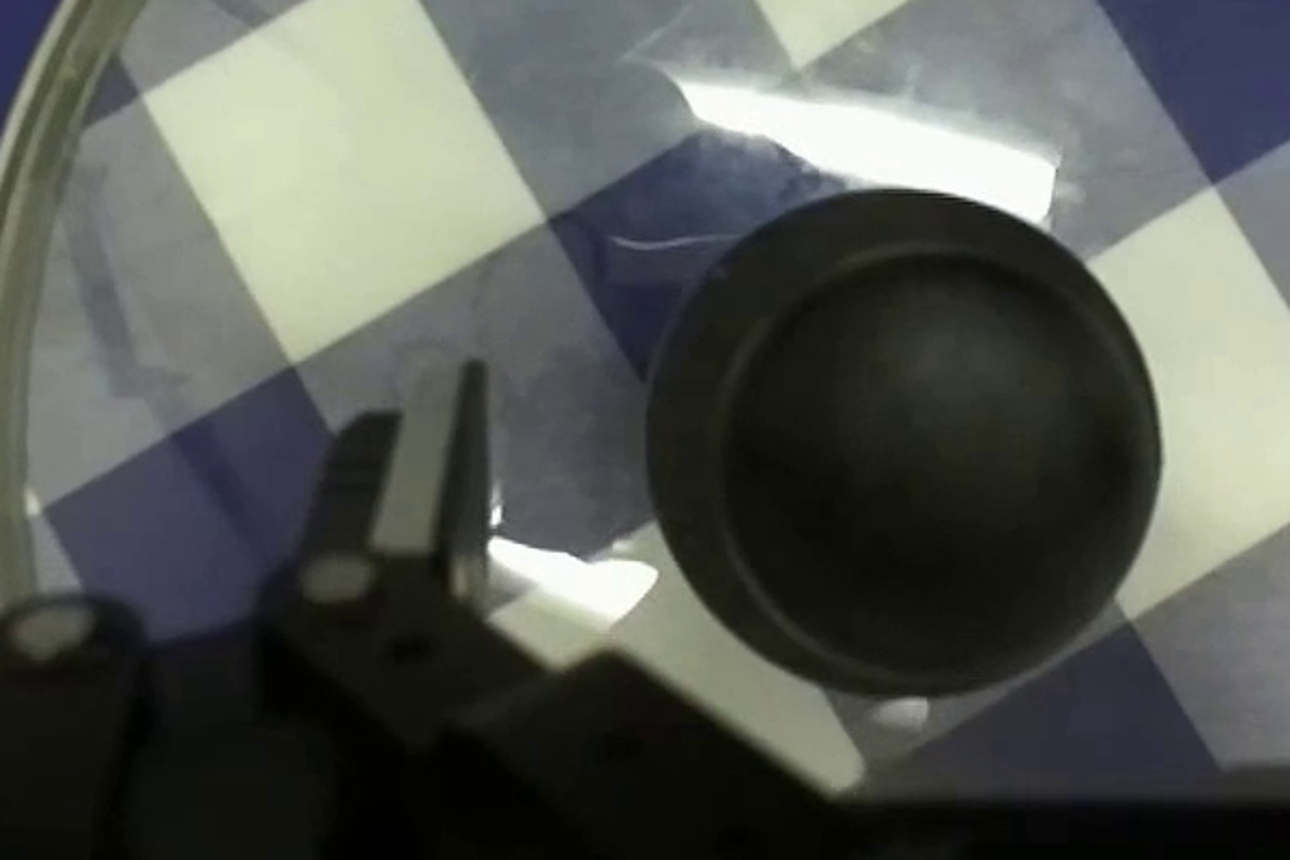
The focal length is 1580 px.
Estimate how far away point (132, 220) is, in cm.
22.0
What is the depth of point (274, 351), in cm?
21.8
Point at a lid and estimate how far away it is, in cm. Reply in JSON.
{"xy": [906, 327], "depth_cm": 16.5}
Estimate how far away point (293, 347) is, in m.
0.218
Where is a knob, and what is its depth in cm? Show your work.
Location: (906, 446)
Edge pixels: (646, 445), (1162, 445)
Size in the image = 1162 - 646 = 516 px
Actual size: about 5.7 cm
Distance = focal length * actual size / size in the image = 1580 * 5.7 / 516 = 17.5 cm
